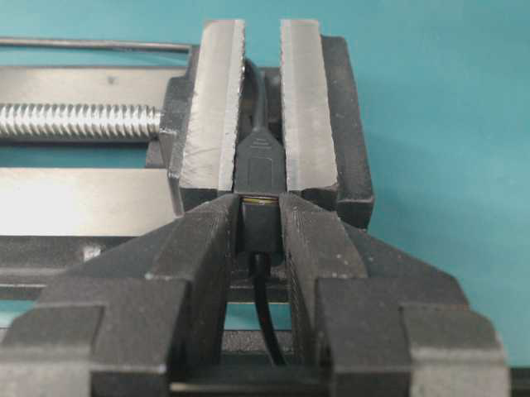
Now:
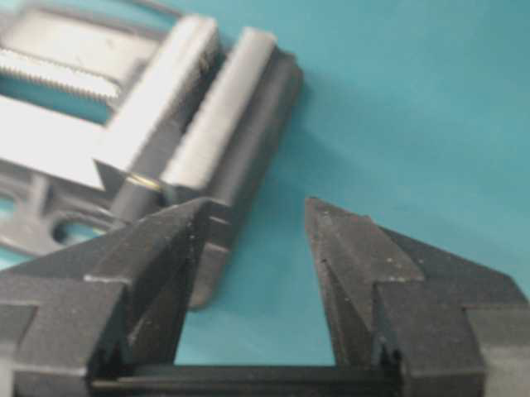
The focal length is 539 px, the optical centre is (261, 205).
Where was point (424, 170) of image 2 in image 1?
[498, 137]
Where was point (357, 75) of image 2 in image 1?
[376, 68]
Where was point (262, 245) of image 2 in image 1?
hidden
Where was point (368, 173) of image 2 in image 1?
[445, 153]
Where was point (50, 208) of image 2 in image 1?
hidden
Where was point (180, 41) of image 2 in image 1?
[218, 46]
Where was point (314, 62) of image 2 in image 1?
hidden
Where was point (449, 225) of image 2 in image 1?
out of view
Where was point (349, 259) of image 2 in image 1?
on the gripper
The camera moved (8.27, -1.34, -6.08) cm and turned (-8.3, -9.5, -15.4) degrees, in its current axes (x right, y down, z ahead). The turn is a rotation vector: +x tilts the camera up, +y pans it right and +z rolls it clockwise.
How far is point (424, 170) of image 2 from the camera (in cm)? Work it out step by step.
Same point in image 1: (498, 137)
Lens distortion: small
Without the rotation = (498, 137) rotated by (8.3, 9.5, 15.4) degrees = (642, 133)
Parallax in x = 642 - 424 = 218 px
Pixels from centre = 642 - 261 = 381 px
Depth = (focal length · move right - pixels from centre · move ahead) / parallax = (539 · 8.27 - 381 · (-6.08)) / 218 = (4457.53 - (-2316.48)) / 218 = 6774.01 / 218 = 31.1 cm
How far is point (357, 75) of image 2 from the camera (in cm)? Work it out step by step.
Same point in image 1: (376, 68)
Lens distortion: small
Without the rotation = (376, 68) rotated by (8.3, 9.5, 15.4) degrees = (528, 24)
Parallax in x = 528 - 357 = 171 px
Pixels from centre = 528 - 261 = 267 px
Depth = (focal length · move right - pixels from centre · move ahead) / parallax = (539 · 8.27 - 267 · (-6.08)) / 171 = (4457.53 - (-1623.36)) / 171 = 6080.89 / 171 = 35.6 cm
